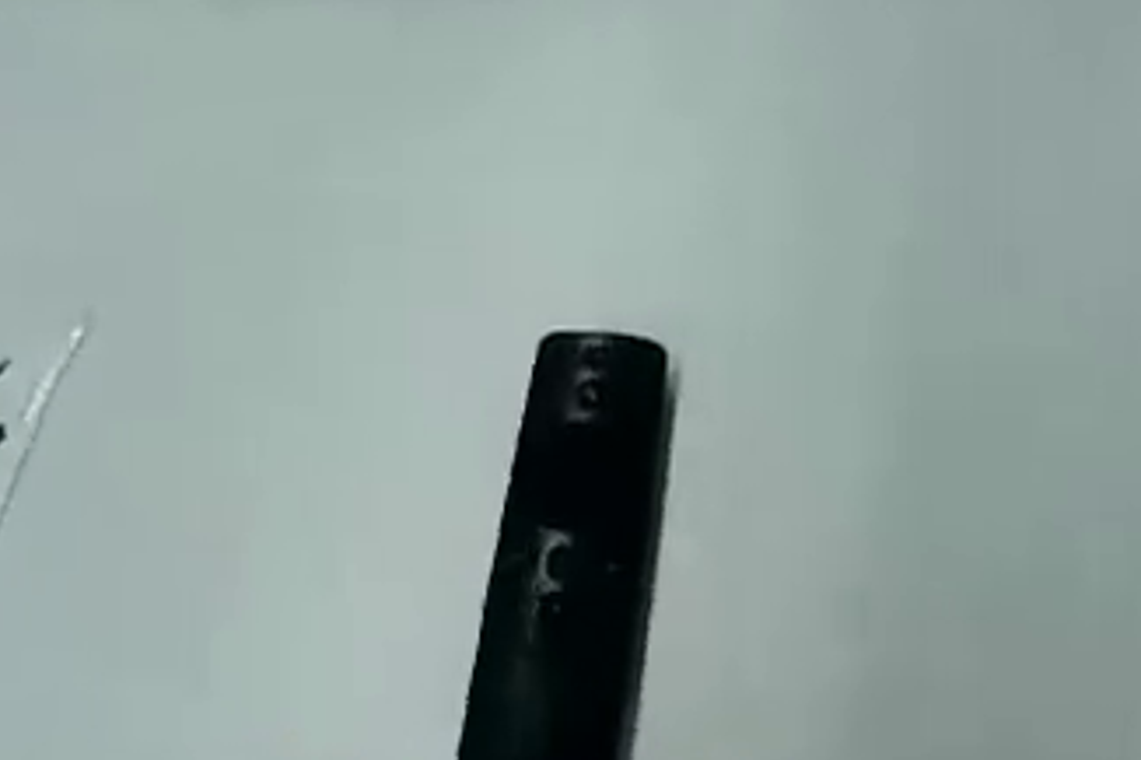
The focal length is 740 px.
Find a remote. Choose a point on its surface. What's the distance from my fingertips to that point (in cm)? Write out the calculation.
Where the fingertips would meet: at (560, 707), depth ≈ 12.4 cm
Remote: at (565, 611), depth ≈ 17.4 cm
Ahead = object depth - fingertip depth = 17.4 - 12.4 = 5.0 cm
Right of the fingertips ≈ 0.0 cm
Down from the fingertips ≈ -0.5 cm
Total distance = sqrt(ahead^2 + right^2 + down^2) = sqrt(5.0^2 + 0.0^2 + (-0.5)^2) = 5.0 cm
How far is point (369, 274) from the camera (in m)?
0.24
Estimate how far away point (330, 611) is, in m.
0.19
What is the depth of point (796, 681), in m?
0.17
